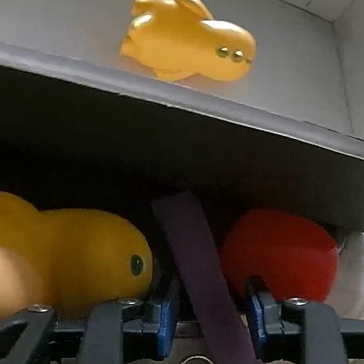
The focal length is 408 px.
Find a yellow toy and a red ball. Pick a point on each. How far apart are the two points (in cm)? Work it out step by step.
Yellow toy: pixel (187, 44), depth ≈ 19.2 cm
Red ball: pixel (280, 255), depth ≈ 17.6 cm
Offset across the image ≈ 10.9 cm
Depth offset = 19.2 − 17.6 = 1.6 cm
Distance = √(offset across the image² + depth offset²) = √(10.9² + 1.6²) = 11.0 cm
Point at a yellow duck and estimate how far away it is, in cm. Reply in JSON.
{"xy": [18, 260], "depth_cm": 11.3}
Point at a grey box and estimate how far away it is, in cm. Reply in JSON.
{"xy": [132, 124], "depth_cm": 14.1}
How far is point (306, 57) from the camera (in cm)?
27.6
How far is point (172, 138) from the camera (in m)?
0.147
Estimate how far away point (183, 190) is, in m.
0.186
